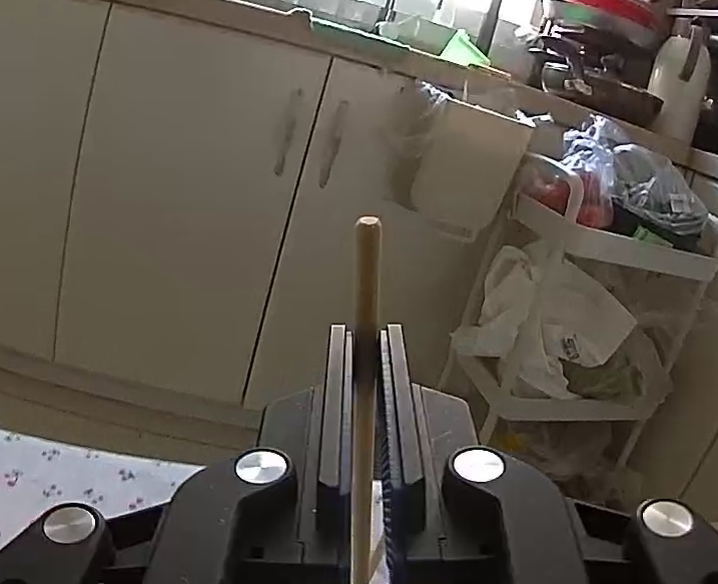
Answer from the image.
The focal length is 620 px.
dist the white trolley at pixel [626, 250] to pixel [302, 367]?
They're about 0.614 m apart.
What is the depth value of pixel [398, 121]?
Maybe 0.965 m.
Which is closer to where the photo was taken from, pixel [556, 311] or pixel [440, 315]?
Pixel [556, 311], by the look of it.
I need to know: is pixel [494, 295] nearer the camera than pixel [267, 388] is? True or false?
True.
